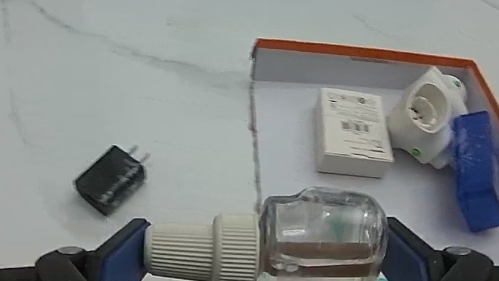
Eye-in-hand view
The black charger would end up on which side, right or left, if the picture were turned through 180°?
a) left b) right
b
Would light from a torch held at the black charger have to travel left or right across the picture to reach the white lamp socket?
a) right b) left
a
